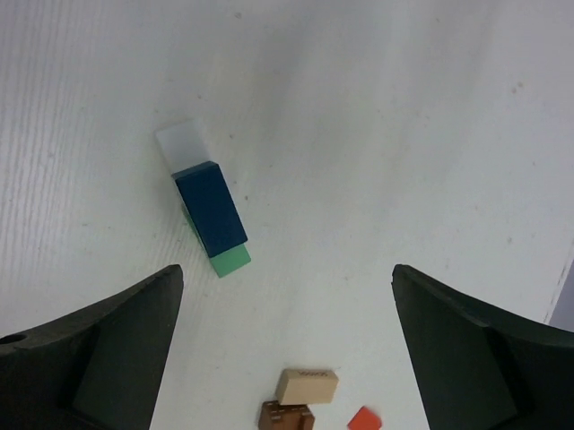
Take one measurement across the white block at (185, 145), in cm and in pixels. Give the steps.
Physical span ≈ 3.0 cm
Opposite edges: (161, 154), (202, 139)
Span in the image = √((202 - 161)² + (154 - 139)²) = 44 px
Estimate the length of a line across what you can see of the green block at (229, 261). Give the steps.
Physical span ≈ 3.0 cm
Opposite edges: (213, 269), (248, 252)
Span in the image = √((248 - 213)² + (269 - 252)²) = 39 px
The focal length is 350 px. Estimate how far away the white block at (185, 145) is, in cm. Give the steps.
Depth = focal length · physical span / span in the image = 350 · 3.0 / 44 = 23.9 cm
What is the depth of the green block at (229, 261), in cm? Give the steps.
Depth = focal length · physical span / span in the image = 350 · 3.0 / 39 = 26.9 cm
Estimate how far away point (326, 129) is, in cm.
29.9
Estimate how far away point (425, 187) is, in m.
0.35
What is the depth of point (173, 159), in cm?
25.3
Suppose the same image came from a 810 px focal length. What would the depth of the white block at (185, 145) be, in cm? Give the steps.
Depth = focal length · physical span / span in the image = 810 · 3.0 / 44 = 55.2 cm
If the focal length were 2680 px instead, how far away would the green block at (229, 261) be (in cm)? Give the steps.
Depth = focal length · physical span / span in the image = 2680 · 3.0 / 39 = 206.2 cm
